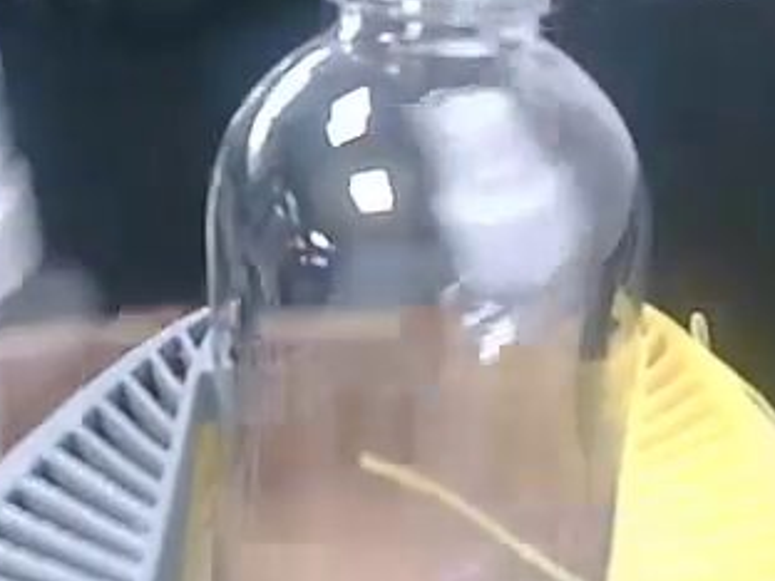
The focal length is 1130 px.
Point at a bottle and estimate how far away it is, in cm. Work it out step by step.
Position in the image: (426, 197)
Opposite edges: (214, 320), (637, 320)
Span in the image = 637 - 214 = 423 px
True span ≈ 4.1 cm
Distance from the camera = focal length · true span / span in the image = 1130 · 4.1 / 423 = 11.0 cm
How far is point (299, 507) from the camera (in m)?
0.105
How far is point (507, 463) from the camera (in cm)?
10.2
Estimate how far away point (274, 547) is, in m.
0.106
